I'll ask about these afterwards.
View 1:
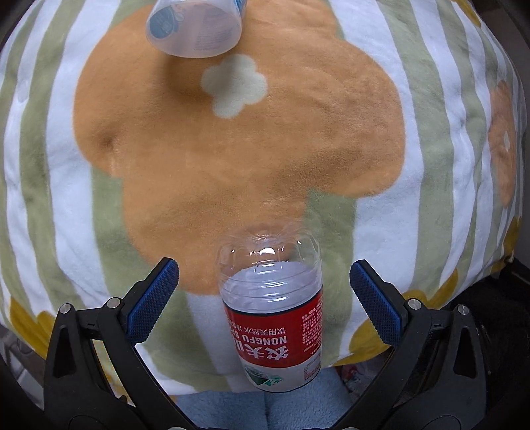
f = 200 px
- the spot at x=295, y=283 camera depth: 10 cm
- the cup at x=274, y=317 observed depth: 9 cm
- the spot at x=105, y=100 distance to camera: 11 cm
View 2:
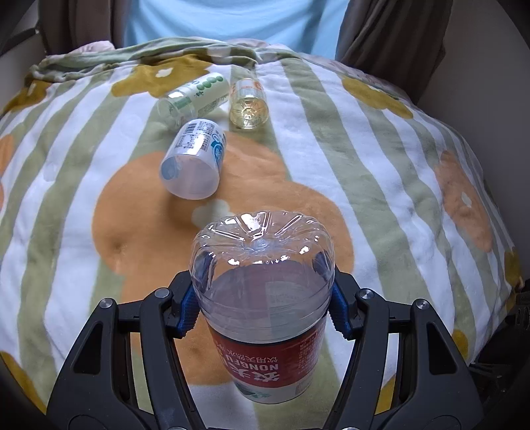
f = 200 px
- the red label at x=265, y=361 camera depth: 7 cm
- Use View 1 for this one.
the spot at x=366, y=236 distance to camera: 15 cm
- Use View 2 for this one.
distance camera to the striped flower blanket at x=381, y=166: 31 cm
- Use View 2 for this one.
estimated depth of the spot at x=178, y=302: 7 cm
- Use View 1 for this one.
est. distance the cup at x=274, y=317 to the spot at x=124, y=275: 12 cm
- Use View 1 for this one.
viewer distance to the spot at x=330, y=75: 12 cm
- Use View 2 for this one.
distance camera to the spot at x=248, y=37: 74 cm
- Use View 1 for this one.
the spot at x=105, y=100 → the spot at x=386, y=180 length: 23 cm
